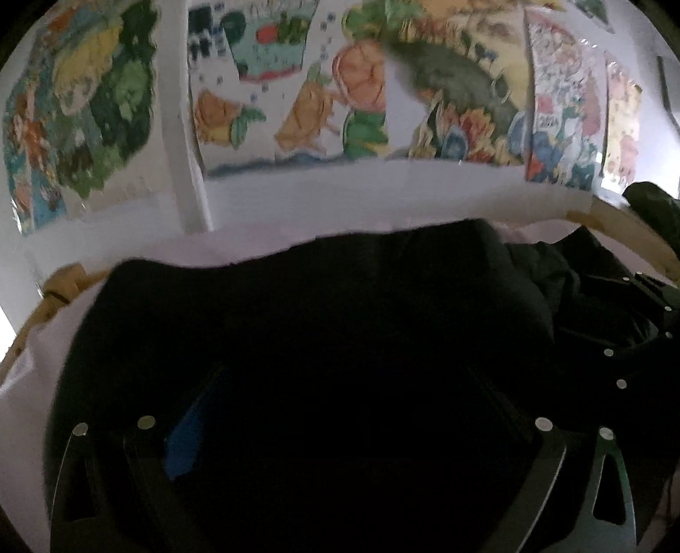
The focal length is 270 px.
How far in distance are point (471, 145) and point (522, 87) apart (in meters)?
0.164

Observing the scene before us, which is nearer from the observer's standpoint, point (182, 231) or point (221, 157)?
point (221, 157)

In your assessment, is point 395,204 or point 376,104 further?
point 395,204

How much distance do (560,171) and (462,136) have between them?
263 mm

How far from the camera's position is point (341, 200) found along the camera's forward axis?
382 mm

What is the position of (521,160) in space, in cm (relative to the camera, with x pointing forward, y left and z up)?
(37.3, -32.5, 21.2)

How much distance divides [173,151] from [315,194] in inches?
8.73

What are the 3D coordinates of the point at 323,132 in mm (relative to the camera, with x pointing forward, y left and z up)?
(321, 22, 190)

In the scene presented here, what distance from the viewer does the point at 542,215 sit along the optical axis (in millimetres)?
435

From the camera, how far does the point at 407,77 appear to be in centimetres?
29.2

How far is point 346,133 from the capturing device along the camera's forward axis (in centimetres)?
32.8

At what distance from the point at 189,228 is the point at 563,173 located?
0.710m

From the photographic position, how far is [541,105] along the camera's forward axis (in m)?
0.310

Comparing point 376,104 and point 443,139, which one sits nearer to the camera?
point 376,104

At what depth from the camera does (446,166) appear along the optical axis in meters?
0.374

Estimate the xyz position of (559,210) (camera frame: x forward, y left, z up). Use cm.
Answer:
(43.4, -47.7, 14.9)

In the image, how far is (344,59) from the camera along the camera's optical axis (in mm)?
271

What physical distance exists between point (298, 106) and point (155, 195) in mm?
247

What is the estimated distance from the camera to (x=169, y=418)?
67 mm

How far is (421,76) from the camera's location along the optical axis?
0.291m

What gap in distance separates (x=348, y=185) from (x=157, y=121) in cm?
30.1
